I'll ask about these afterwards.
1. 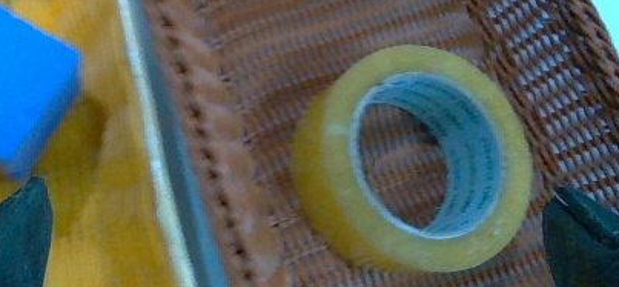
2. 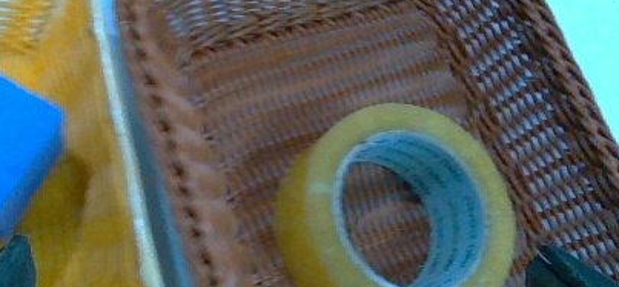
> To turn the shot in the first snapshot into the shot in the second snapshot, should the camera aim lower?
no
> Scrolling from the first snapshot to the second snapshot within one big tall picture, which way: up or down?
up
